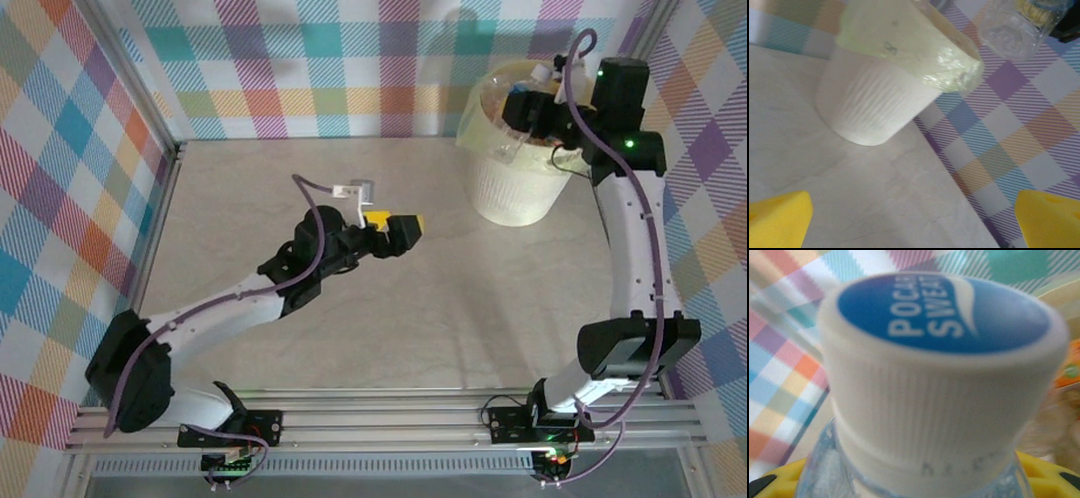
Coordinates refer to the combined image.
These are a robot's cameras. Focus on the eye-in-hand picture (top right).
Could you estimate how far the bin @ <873, 103> is from the fingertips of the gripper? Roughly is fine.
Answer: 31cm
